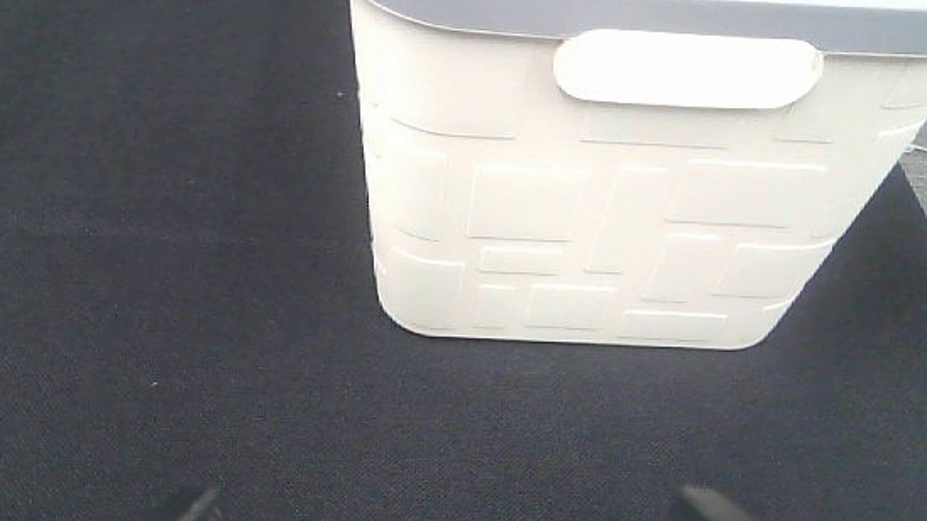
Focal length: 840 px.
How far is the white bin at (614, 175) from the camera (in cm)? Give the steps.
True size ≈ 20.8 cm
Edges: (364, 151), (904, 151)
Size in the image = 904 − 364 = 540 px
Depth = focal length × true size / size in the image = 840 × 20.8 / 540 = 32.4 cm
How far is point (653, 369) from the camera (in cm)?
44.5
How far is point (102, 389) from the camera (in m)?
0.414
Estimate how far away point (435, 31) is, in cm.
28.1
